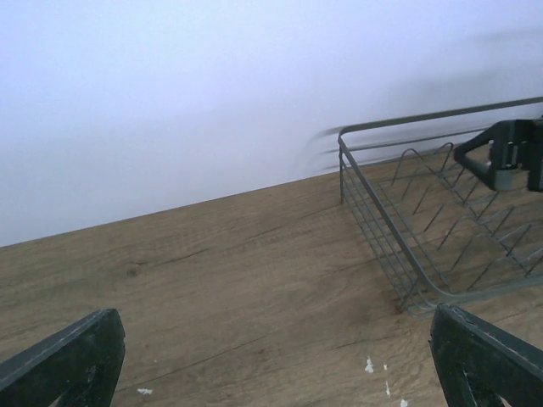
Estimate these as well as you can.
The surface at column 263, row 159 is how far from the surface at column 159, row 388?
A) 309 millimeters
B) 70 millimeters
C) 147 millimeters

A

the surface at column 230, row 308 further than 300 millimeters from cam
A) No
B) Yes

B

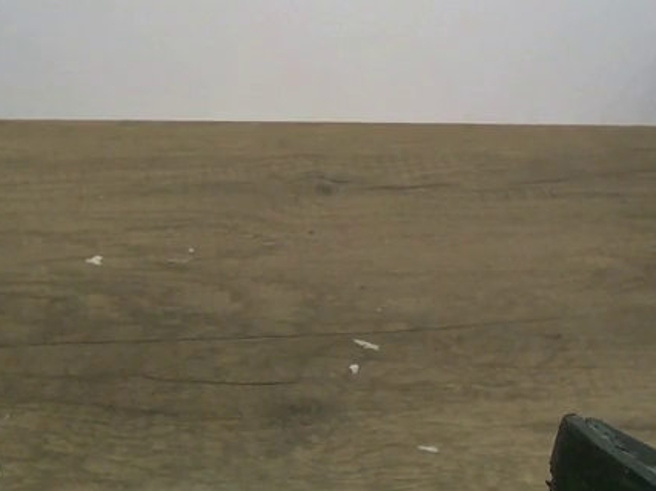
The surface at column 152, row 310 is how far from the surface at column 115, row 49?
A) 221 millimeters
B) 120 millimeters

A

the surface at column 8, row 421 further than 700 millimeters from cam
A) No
B) Yes

A

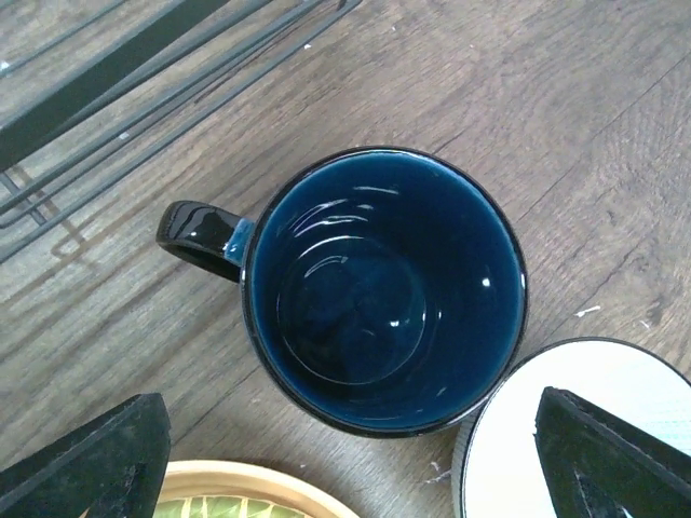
The surface at column 84, row 371 is how far from the surface at column 493, row 241?
A) 670 millimeters
B) 182 millimeters
C) 349 millimeters
D) 1286 millimeters

B

the surface at column 84, row 371 further than 250 millimeters from cam
A) Yes
B) No

B

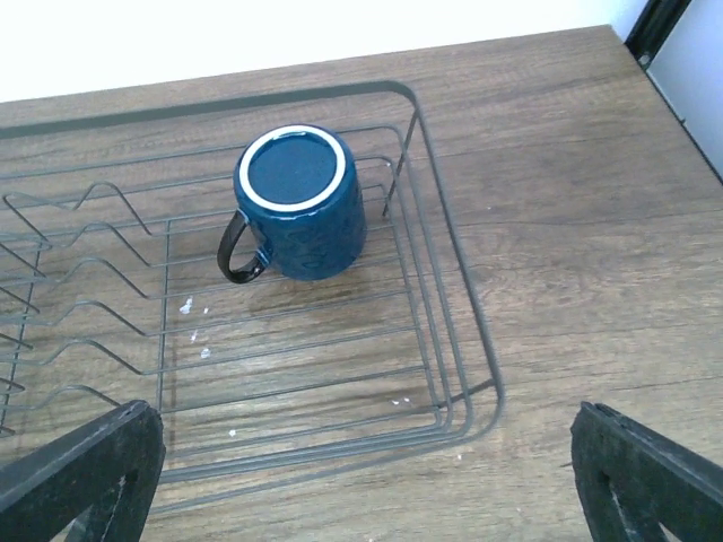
The surface at column 478, row 51 is how far from the surface at column 71, row 230?
A) 911 millimeters
B) 467 millimeters
C) 1777 millimeters

B

the surface at column 385, row 355 further than 610 millimeters from cam
A) Yes
B) No

B

